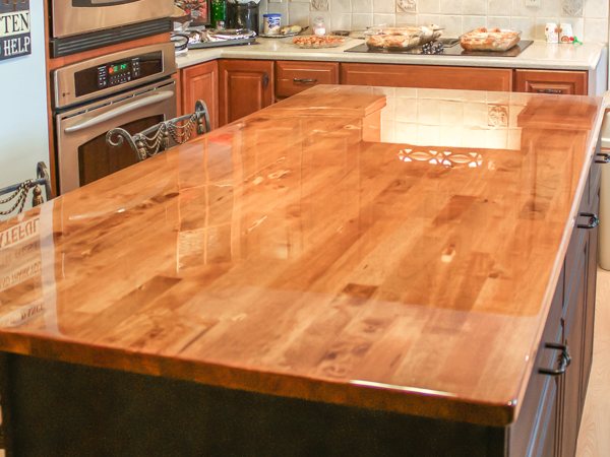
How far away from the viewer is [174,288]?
1.59 meters

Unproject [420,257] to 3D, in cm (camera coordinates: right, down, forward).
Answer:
(20, 5, 174)

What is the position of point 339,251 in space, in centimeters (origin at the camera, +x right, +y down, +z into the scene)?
(6, 4, 178)

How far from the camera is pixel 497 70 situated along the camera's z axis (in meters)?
4.68

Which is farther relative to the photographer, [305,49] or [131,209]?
[305,49]

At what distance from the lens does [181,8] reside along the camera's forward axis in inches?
212

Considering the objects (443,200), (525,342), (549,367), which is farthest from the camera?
(443,200)

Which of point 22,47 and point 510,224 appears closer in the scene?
point 510,224

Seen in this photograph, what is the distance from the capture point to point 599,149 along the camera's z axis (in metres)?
3.18

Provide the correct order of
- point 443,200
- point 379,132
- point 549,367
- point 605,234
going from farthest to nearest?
point 605,234 > point 379,132 > point 443,200 > point 549,367

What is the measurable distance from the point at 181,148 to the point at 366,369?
1.45m

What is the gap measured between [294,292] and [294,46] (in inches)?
152

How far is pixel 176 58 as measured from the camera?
4777 mm

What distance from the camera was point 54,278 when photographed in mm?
1650

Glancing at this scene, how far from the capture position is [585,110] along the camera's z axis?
312 centimetres

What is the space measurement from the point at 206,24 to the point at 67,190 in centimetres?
227

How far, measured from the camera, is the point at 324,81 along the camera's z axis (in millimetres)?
4992

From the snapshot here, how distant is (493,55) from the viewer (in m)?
4.76

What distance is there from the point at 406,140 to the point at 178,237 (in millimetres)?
1036

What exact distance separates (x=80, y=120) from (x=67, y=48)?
259mm

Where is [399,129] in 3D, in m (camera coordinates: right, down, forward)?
(0.26, -0.28, 2.89)

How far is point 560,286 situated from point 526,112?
1.24 m

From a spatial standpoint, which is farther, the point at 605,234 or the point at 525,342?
the point at 605,234
